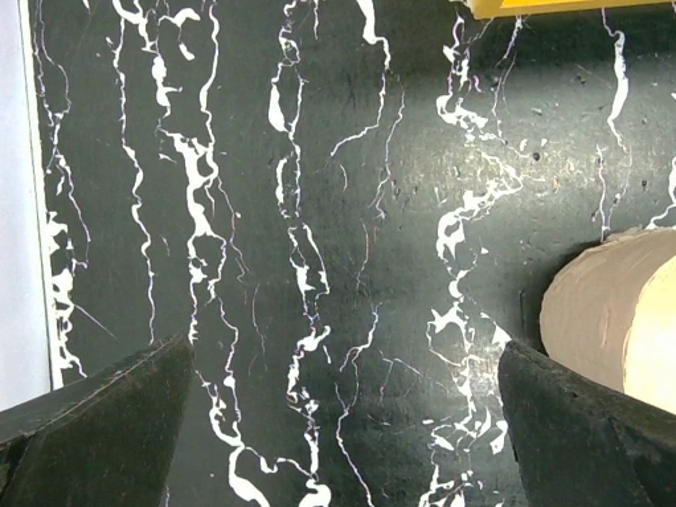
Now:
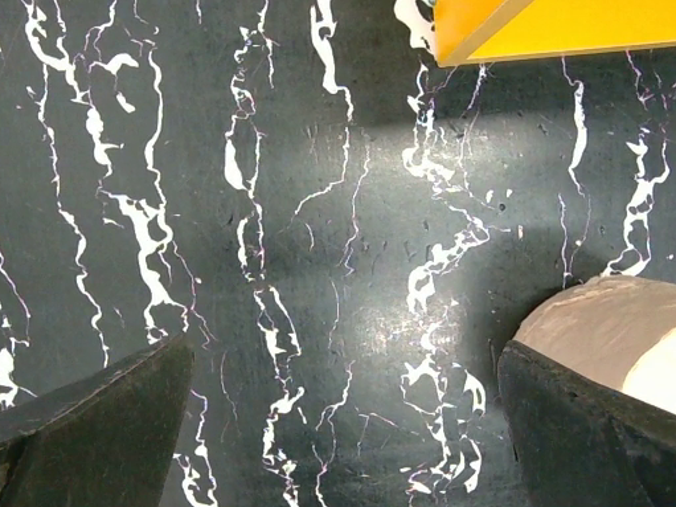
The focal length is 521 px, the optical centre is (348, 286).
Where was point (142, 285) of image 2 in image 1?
[188, 217]
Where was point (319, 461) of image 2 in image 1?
[341, 403]
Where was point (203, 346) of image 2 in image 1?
[237, 278]
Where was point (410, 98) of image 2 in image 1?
[446, 48]
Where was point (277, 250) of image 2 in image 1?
[312, 190]
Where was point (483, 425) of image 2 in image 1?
hidden
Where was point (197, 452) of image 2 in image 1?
[226, 382]
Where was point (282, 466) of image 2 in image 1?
[305, 405]
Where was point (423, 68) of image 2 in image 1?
[460, 20]
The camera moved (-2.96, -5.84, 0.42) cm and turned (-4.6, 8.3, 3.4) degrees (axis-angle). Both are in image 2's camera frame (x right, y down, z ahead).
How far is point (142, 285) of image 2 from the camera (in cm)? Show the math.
Same point in image 1: (188, 217)
Lens distortion: small
Without the rotation = (188, 217) rotated by (4.6, -8.3, -3.4) degrees = (92, 181)
Parallax in y = 181 - 285 = -104 px
Pixels from centre = 181 - 286 = -105 px
Depth = (focal length * move down - pixels from centre * move ahead) / parallax = (521 * (-5.84) - (-105) * 0.42) / (-104) = (-3042.64 - (-44.1)) / (-104) = -2998.54 / (-104) = 28.8 cm
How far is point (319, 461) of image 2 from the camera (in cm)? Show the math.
Same point in image 1: (341, 403)
Lens distortion: small
Without the rotation = (341, 403) rotated by (4.6, -8.3, -3.4) degrees = (271, 363)
Parallax in y = 363 - 461 = -98 px
Pixels from centre = 363 - 286 = 77 px
Depth = (focal length * move down - pixels from centre * move ahead) / parallax = (521 * (-5.84) - 77 * 0.42) / (-98) = (-3042.64 - 32.34) / (-98) = -3074.98 / (-98) = 31.4 cm
